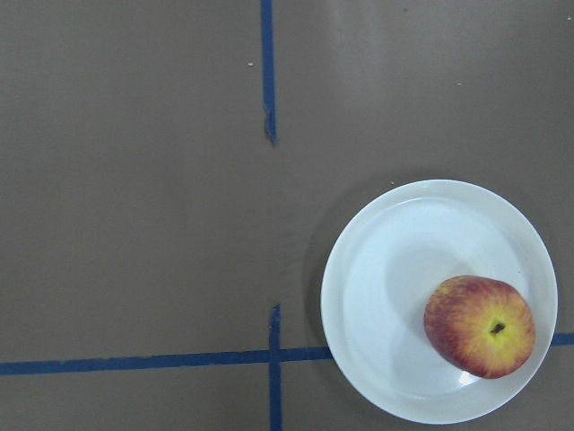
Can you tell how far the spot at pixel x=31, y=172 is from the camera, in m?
roughly 0.338 metres
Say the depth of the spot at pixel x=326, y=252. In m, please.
roughly 0.344 metres
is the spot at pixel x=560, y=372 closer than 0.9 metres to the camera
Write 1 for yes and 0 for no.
1
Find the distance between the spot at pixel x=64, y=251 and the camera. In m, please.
roughly 0.335 metres
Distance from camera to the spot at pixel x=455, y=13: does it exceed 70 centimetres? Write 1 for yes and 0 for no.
0
